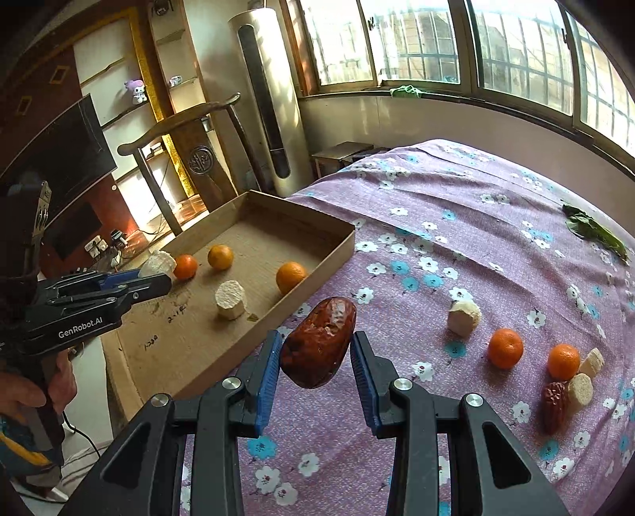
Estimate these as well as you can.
- Answer right or left: where is the cardboard tray at (173, 344) relative to the wrinkled red date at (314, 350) in the photo?
- Left
- Is the wrinkled red date more than 40 millimetres wide from edge to edge?
- No
- Relative to where the wrinkled red date is, is the cardboard tray at (173, 344) farther from the lens or closer to it?
- Farther
